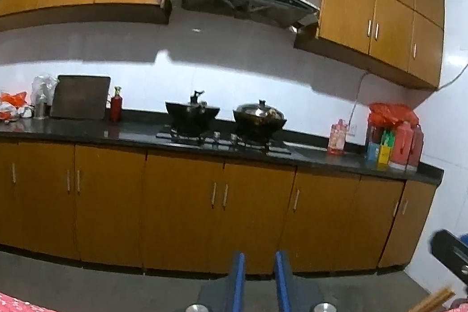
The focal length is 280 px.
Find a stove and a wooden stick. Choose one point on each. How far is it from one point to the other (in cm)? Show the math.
Stove: pixel (224, 140), depth ≈ 145.0 cm
Wooden stick: pixel (444, 294), depth ≈ 18.4 cm
Difference in the image plane ≈ 49.7 cm
Depth difference = 145.0 - 18.4 = 126.6 cm
Straight-line distance = √(difference in the image plane² + depth difference²) = √(49.7² + 126.6²) = 136.0 cm
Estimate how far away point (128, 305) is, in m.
1.158
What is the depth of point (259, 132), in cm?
156.0
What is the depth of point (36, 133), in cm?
102.5
